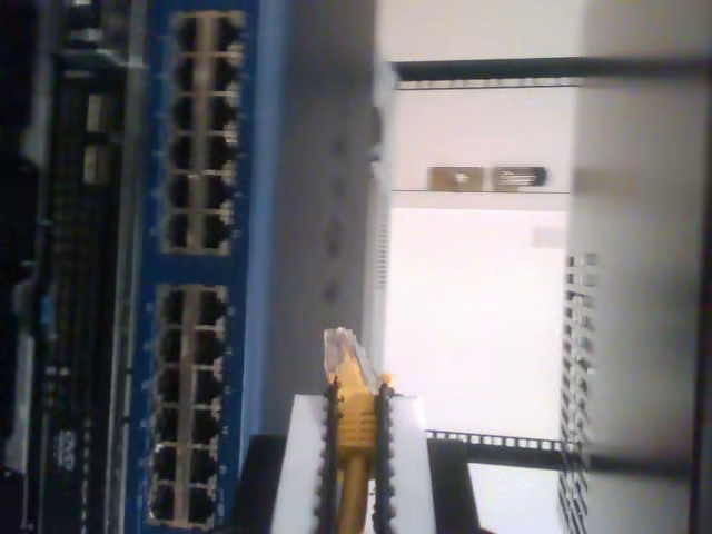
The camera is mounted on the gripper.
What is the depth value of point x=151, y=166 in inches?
9.8
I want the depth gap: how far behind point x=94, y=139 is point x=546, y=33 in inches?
27.4
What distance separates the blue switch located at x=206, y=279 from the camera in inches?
9.6
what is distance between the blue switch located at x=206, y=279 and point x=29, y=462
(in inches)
3.6
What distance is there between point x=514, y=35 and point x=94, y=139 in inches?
32.4
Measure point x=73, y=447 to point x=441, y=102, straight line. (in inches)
39.1
